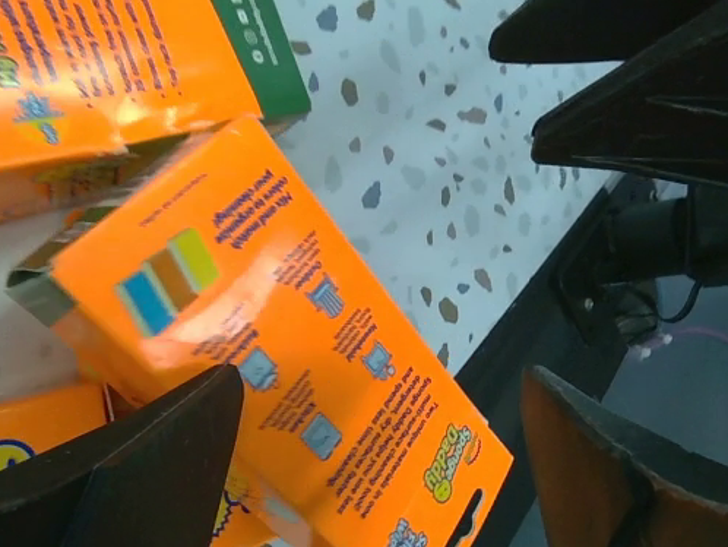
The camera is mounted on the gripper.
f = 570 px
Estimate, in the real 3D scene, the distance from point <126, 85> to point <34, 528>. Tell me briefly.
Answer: Straight line: 0.15 meters.
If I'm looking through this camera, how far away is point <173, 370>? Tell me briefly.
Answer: Close to 0.14 meters.
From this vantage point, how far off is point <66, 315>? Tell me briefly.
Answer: Maybe 0.15 meters.
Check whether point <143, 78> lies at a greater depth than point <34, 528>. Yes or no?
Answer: yes
